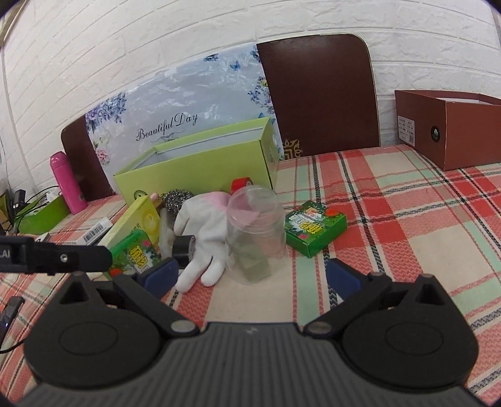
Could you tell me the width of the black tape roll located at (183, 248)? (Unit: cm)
2.4

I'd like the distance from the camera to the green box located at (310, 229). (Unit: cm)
23.8

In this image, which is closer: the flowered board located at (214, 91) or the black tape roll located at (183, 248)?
black tape roll

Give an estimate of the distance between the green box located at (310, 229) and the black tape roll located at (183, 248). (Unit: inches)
5.3

